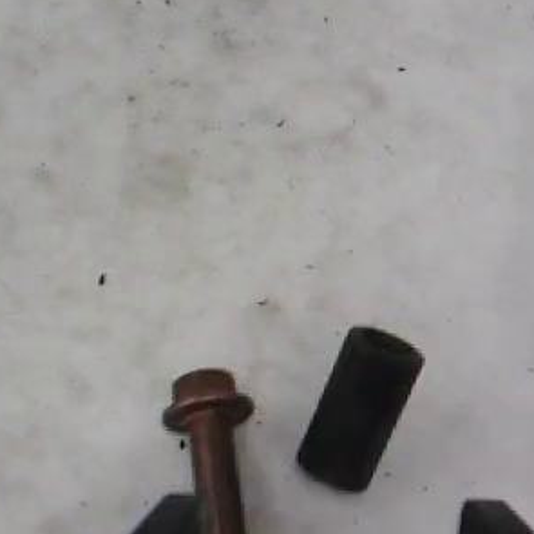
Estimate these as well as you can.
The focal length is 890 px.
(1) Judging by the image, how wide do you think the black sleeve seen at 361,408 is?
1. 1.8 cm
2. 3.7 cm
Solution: 1
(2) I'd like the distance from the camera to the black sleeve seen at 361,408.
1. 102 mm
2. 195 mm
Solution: 2
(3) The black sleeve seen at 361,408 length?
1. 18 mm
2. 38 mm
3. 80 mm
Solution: 2
